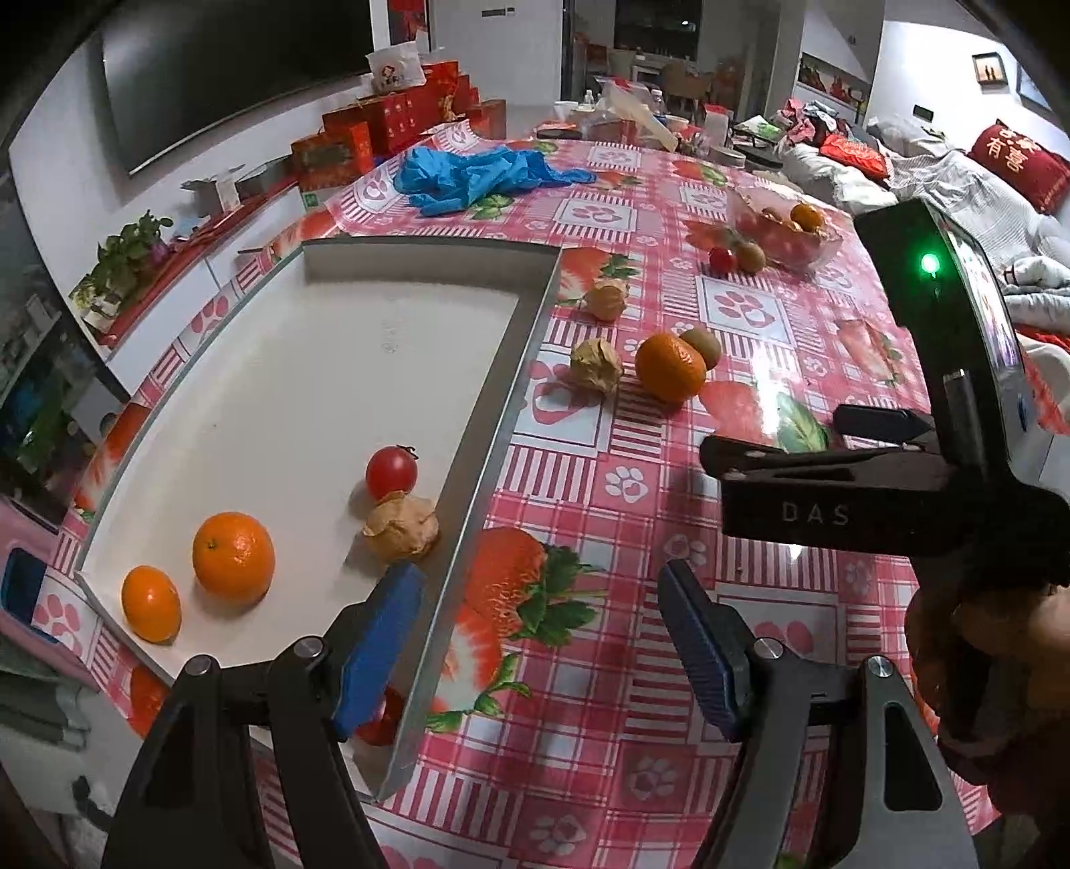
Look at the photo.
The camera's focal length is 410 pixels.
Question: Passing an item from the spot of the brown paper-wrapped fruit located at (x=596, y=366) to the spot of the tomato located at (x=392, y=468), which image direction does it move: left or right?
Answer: Left

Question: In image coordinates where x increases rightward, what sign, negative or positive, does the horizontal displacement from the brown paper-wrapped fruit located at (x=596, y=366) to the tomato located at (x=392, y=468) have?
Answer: Negative

